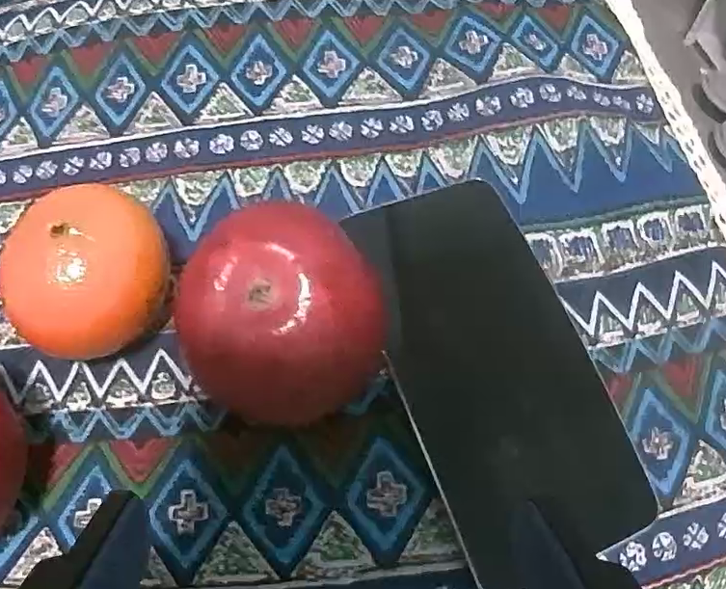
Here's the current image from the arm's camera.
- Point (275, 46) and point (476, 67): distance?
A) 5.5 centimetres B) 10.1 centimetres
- B
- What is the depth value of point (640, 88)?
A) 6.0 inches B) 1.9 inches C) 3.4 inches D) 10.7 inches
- D
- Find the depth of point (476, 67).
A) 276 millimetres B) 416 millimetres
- A
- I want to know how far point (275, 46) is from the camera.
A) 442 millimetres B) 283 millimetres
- B
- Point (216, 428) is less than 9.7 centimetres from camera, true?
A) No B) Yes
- A
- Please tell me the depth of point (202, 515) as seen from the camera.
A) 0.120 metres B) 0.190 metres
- B
